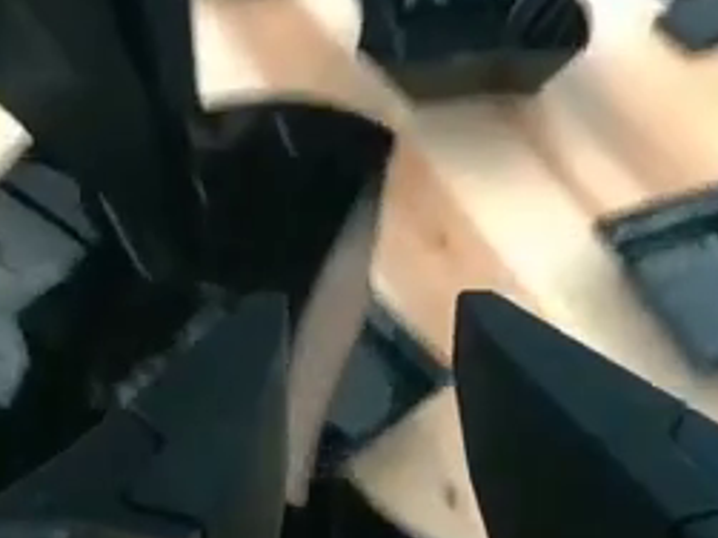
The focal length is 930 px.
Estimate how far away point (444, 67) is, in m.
0.355
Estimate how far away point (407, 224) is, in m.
0.328
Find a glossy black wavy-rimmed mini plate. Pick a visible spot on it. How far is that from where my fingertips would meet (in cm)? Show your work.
Where the fingertips would meet: at (378, 340), depth ≈ 11.0 cm
Glossy black wavy-rimmed mini plate: at (473, 12), depth ≈ 36.3 cm
Forward = object depth − fingertip depth = 36.3 − 11.0 = 25.3 cm
Right of the fingertips ≈ 6.1 cm
Down from the fingertips ≈ -8.4 cm
Total distance = √(forward² + right² + down²) = √(25.3² + 6.1² + (-8.4)²) = 27.3 cm
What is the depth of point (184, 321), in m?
0.176
